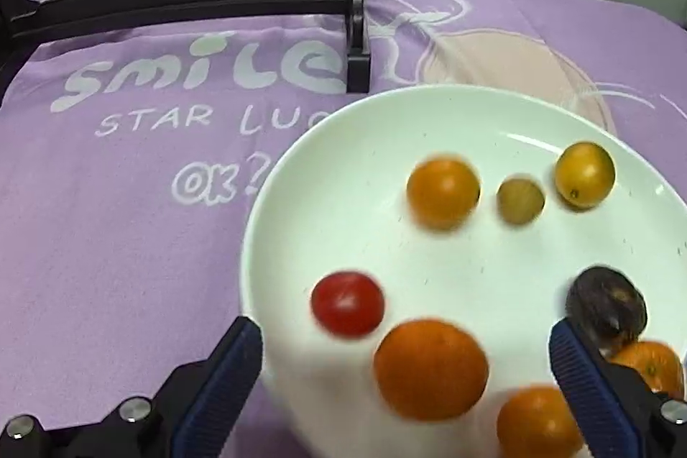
<question>If the robot turns its camera a little to the left, does the small yellow-green fruit @ x=519, y=199 move toward the middle of the view?</question>
<answer>no</answer>
<question>Suppose the red tomato @ x=347, y=302 slid a tiny bit left within the picture. Would its on-screen distance from the small yellow-green fruit @ x=519, y=199 grow?</question>
<answer>yes</answer>
<question>In a 1x2 grid whose cells are indexed by decreasing x, which cell contains the white plate @ x=476, y=113, column 1 or column 0?</question>
<answer>column 0</answer>
